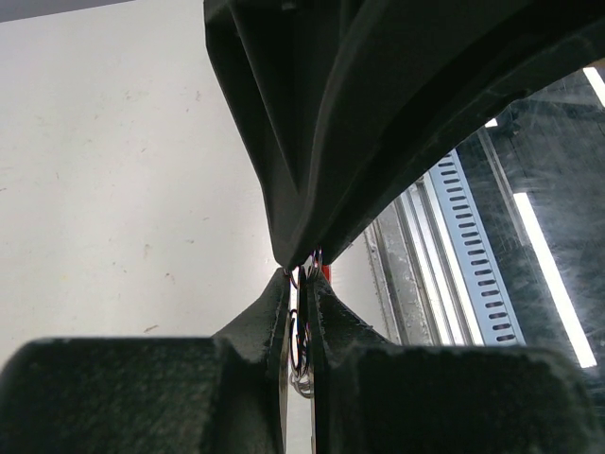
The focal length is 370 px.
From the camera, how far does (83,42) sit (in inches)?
20.54

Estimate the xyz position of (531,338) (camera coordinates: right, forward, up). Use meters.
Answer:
(0.220, 0.353, -0.103)

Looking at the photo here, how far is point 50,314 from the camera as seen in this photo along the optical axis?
38.4cm

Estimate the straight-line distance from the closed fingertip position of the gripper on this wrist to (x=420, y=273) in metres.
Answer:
0.263

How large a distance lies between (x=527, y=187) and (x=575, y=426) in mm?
445

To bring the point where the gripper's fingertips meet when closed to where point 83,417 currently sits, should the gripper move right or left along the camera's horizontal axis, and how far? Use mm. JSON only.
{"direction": "left", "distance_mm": 18}

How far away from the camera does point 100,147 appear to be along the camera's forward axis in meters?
0.456

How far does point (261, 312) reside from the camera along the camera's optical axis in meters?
0.099

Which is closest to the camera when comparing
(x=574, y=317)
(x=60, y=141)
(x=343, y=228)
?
(x=343, y=228)

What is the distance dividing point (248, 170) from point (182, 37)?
0.241 metres

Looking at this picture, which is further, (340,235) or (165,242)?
(165,242)

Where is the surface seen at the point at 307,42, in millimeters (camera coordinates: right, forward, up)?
(1, 87, 45)

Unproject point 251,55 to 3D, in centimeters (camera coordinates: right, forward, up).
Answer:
(-1.3, 9.1, 4.3)

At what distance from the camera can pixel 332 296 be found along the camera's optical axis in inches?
4.38

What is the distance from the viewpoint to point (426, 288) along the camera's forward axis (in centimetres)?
37.4

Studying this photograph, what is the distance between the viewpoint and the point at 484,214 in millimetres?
400

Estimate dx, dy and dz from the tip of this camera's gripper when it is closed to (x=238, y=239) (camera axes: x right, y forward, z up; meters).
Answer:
(-0.070, 0.253, 0.008)

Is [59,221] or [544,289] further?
[59,221]

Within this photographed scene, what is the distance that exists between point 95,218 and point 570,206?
529 mm

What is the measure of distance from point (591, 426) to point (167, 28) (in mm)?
616

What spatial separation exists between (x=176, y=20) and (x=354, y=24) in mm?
577

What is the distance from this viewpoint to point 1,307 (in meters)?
0.389

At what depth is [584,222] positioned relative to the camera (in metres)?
0.390

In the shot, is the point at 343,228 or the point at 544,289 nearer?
the point at 343,228

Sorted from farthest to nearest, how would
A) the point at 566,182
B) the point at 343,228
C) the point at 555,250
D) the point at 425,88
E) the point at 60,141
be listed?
the point at 60,141 > the point at 566,182 > the point at 555,250 > the point at 343,228 > the point at 425,88

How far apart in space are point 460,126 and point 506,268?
0.350 metres

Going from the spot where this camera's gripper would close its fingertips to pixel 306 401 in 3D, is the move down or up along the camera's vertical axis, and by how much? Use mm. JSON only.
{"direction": "down", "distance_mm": 139}
